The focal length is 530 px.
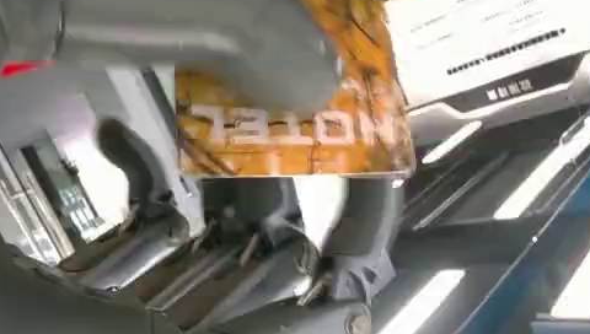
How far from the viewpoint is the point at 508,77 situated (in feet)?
18.670

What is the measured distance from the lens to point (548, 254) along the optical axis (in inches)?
115.70

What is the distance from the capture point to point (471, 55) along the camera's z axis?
19.072 feet

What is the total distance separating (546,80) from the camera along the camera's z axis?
18.211ft

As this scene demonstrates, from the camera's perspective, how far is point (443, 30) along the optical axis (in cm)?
587.1

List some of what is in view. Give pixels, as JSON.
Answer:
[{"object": "yellow-brown card", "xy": [357, 68]}]

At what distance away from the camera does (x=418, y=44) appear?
236.18 inches

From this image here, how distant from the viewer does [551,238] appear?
2981 mm
